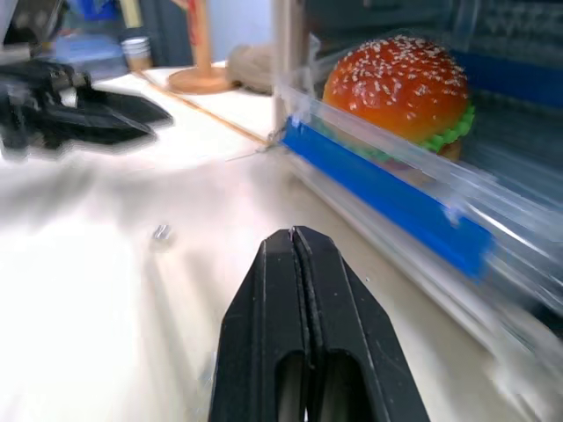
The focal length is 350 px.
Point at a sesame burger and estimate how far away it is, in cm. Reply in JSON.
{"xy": [400, 88], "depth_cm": 20.9}
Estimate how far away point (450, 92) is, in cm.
21.3
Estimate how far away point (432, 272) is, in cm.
17.0
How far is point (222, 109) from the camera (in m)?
0.481
